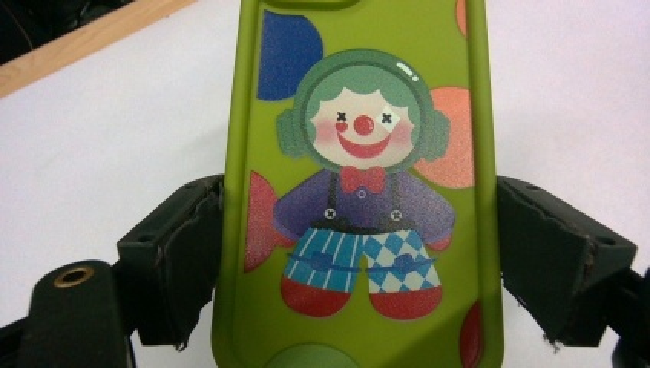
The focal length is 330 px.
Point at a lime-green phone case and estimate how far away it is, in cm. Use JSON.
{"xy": [359, 285], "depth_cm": 8.0}
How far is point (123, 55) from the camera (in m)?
0.288
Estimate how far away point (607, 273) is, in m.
0.056
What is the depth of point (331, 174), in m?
0.085
